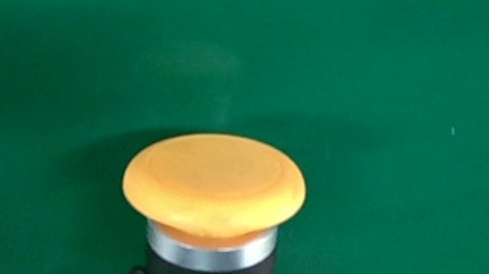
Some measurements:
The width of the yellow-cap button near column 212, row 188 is 4.1 centimeters.
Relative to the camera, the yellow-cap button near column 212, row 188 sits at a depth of 13.4 centimeters.
